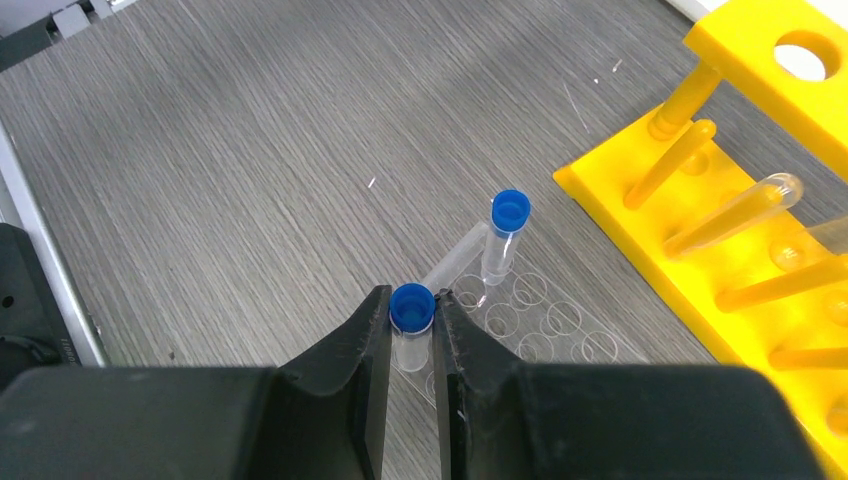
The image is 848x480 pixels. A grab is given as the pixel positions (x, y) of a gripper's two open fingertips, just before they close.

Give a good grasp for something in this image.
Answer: [[459, 222], [542, 253]]

